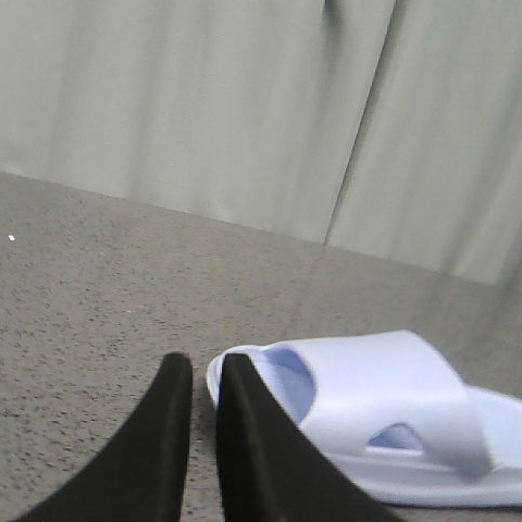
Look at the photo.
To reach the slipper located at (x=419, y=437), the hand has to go right.
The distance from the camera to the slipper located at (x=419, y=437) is 26.0 cm.
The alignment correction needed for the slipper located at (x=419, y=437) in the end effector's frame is 10.3 cm right and 10.9 cm down.
